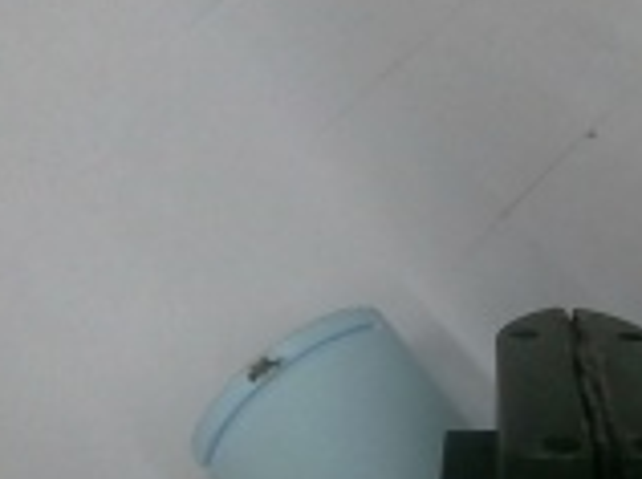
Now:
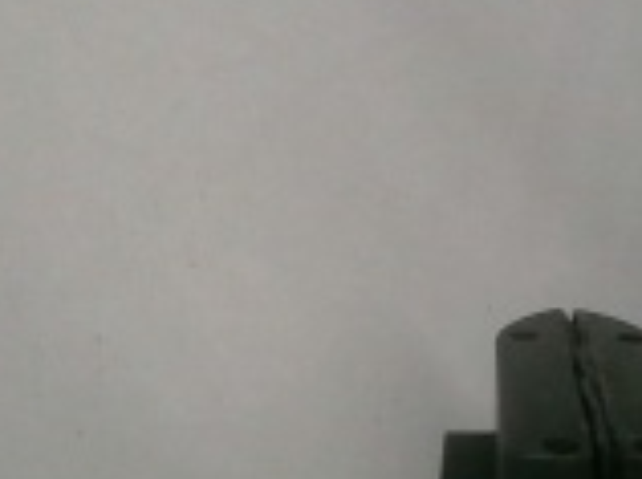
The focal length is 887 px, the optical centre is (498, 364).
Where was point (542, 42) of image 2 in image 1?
out of view
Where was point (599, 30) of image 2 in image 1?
out of view
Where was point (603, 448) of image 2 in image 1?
on the gripper
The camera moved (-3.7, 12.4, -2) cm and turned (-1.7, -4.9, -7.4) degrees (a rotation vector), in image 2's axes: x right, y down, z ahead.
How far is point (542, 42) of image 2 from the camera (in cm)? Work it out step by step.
Same point in image 1: out of view, so can't triangulate
Depth ≈ 14.4 cm
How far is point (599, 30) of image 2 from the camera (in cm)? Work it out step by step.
Same point in image 1: out of view, so can't triangulate
Depth ≈ 14.4 cm
